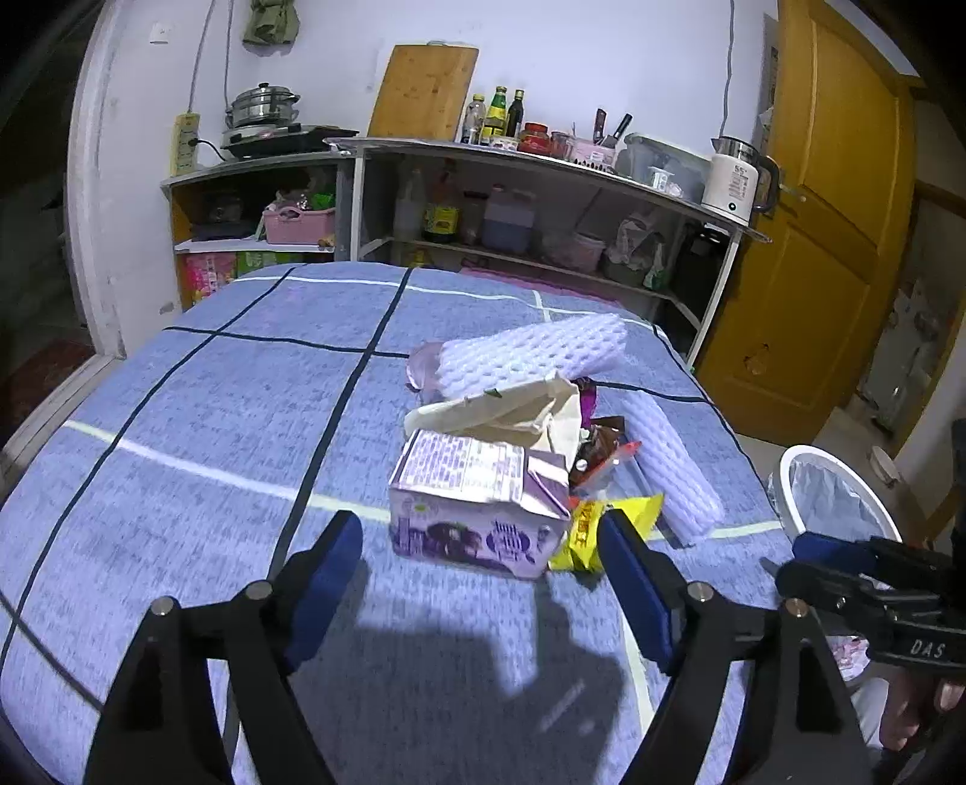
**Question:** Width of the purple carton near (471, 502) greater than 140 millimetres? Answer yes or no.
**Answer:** no

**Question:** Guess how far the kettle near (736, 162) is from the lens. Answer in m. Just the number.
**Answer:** 0.597

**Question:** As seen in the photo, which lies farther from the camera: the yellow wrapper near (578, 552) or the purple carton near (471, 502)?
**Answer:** yellow wrapper

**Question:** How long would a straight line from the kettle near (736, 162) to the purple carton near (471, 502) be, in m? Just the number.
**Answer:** 1.041

